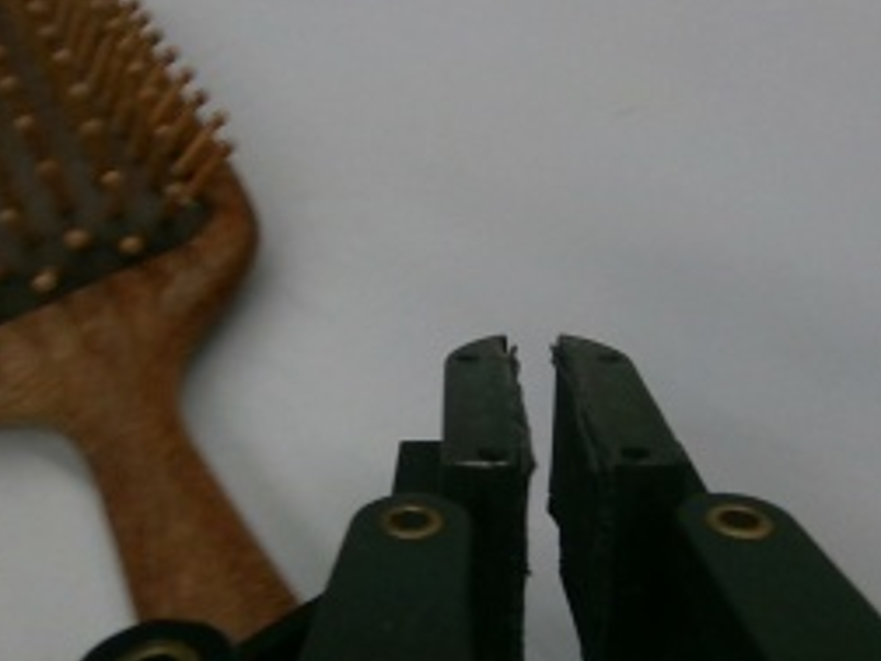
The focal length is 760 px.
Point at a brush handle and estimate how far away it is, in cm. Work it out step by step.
Pixel: (204, 575)
Opposite edges: (121, 551), (222, 490)
Span in pixels = sqrt((222 - 121)^2 + (551 - 490)^2) = 118 px
Physical span ≈ 1.6 cm
Distance from the camera = focal length * physical span / span in pixels = 760 * 1.6 / 118 = 10.3 cm
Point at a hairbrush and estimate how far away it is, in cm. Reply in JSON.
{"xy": [1, 232], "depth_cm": 14.6}
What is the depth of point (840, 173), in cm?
18.7
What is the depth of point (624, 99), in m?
0.20
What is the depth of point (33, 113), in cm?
16.7
